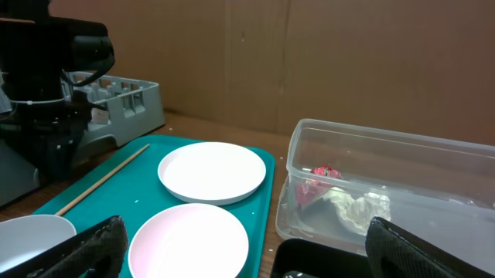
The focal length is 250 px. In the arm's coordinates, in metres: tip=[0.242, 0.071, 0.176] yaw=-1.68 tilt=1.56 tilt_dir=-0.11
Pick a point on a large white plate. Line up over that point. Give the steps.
Large white plate: pixel (212, 172)
Going straight down, the gripper lands: below the image
Gap right in the image ≈ -0.049 m
Gap up in the image ≈ 0.310 m
Image right, in the arm's axes = (cos(yaw), sin(yaw)) = (cos(-1.68), sin(-1.68)) = (-0.109, -0.994)
Image up, in the arm's axes = (-sin(yaw), cos(yaw)) = (0.994, -0.109)
Move = gap right * image right + gap up * image up = -0.049 * (-0.109, -0.994) + 0.310 * (0.994, -0.109) = (0.313, 0.015) m
Goal = tip + move = (0.242, 0.071) + (0.313, 0.015) = (0.555, 0.086) m
Distance to move = sqrt(0.313^2 + 0.015^2) = 0.313 m
Lined up already (within 0.02 m)? 0.313 >= 0.02, so no
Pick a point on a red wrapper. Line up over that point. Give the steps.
Red wrapper: pixel (310, 189)
Going straight down, the gripper lands: below the image
Gap right in the image ≈ 0.085 m
Gap up in the image ≈ 0.175 m
Image right, in the arm's axes = (cos(yaw), sin(yaw)) = (cos(-1.68), sin(-1.68)) = (-0.109, -0.994)
Image up, in the arm's axes = (-sin(yaw), cos(yaw)) = (0.994, -0.109)
Move = gap right * image right + gap up * image up = 0.085 * (-0.109, -0.994) + 0.175 * (0.994, -0.109) = (0.165, -0.104) m
Goal = tip + move = (0.242, 0.071) + (0.165, -0.104) = (0.407, -0.033) m
Distance to move = sqrt(0.165^2 + (-0.104)^2) = 0.195 m
Lined up already (within 0.02 m)? 0.195 >= 0.02, so no
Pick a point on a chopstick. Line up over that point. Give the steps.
Chopstick: pixel (128, 161)
Going straight down, the gripper lands: below the image
Gap right in the image ≈ -0.213 m
Gap up in the image ≈ 0.339 m
Image right, in the arm's axes = (cos(yaw), sin(yaw)) = (cos(-1.68), sin(-1.68)) = (-0.109, -0.994)
Image up, in the arm's axes = (-sin(yaw), cos(yaw)) = (0.994, -0.109)
Move = gap right * image right + gap up * image up = -0.213 * (-0.109, -0.994) + 0.339 * (0.994, -0.109) = (0.360, 0.175) m
Goal = tip + move = (0.242, 0.071) + (0.360, 0.175) = (0.602, 0.246) m
Distance to move = sqrt(0.360^2 + 0.175^2) = 0.400 m
Lined up already (within 0.02 m)? 0.400 >= 0.02, so no
